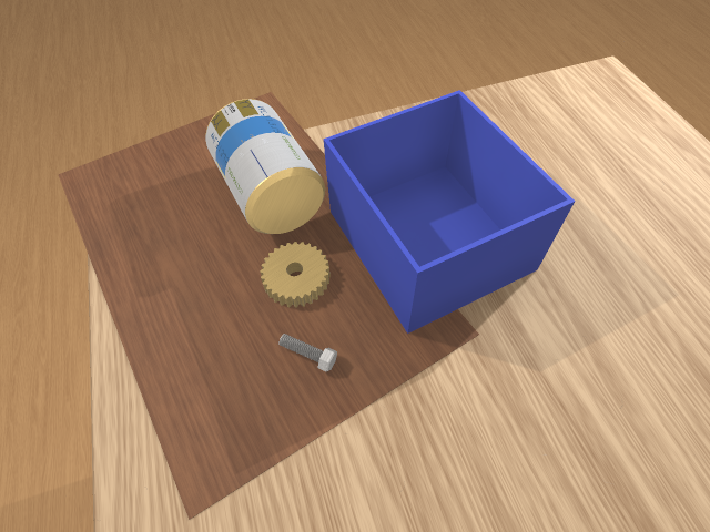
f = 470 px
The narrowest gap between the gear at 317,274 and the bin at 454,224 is 2.9 cm.
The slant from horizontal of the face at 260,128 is 10°.
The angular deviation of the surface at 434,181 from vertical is 90°.
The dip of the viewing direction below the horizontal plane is 56°.
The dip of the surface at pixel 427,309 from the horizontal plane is 90°.
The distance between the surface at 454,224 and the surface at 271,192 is 16.7 cm.
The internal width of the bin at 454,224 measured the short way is 12.2 cm.
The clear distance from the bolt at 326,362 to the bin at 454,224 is 5.8 cm.
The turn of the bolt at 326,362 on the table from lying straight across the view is 26°.
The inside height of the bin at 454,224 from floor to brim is 8.5 cm.
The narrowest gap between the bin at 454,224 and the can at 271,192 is 0.3 cm.
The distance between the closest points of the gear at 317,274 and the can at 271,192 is 1.8 cm.
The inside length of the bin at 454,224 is 13.6 cm.
